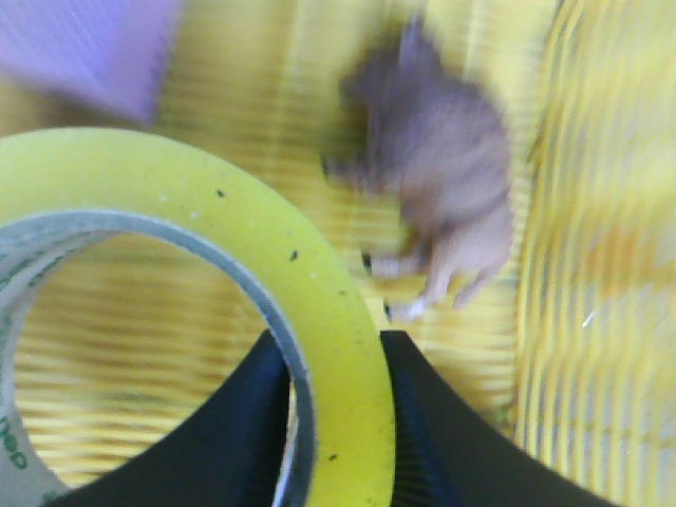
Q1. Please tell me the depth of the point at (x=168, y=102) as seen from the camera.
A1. 189 mm

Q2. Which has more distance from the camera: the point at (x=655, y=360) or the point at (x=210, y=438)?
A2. The point at (x=655, y=360)

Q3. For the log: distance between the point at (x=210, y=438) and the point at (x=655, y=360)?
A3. 145 mm

